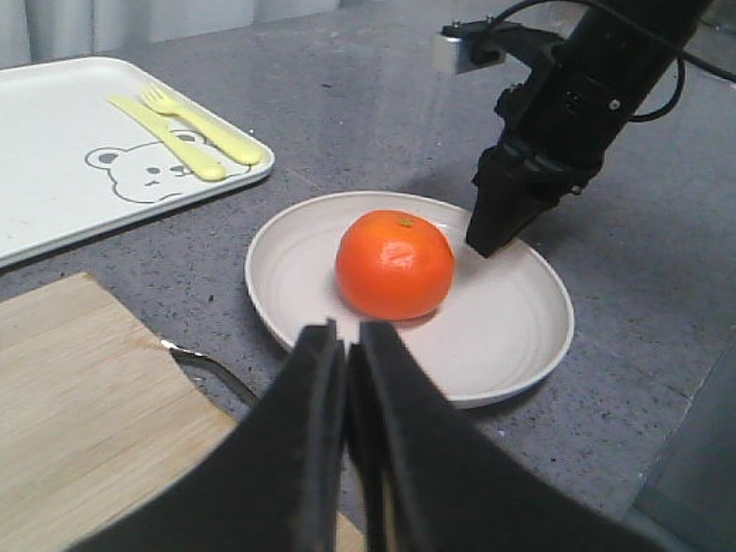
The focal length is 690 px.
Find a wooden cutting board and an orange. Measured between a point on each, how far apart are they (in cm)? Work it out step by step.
Wooden cutting board: at (44, 414), depth ≈ 31.5 cm
Orange: at (393, 260), depth ≈ 39.7 cm
Difference across the image ≈ 17.5 cm
Depth difference = 39.7 - 31.5 = 8.2 cm
Total distance = √(difference across the image² + depth difference²) = √(17.5² + 8.2²) = 19.3 cm
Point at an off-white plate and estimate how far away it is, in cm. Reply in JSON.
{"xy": [500, 331], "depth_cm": 42.9}
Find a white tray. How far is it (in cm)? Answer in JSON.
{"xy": [16, 161], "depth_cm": 51.9}
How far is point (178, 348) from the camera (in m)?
0.376
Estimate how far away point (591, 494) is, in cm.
33.8
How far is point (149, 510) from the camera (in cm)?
6.6
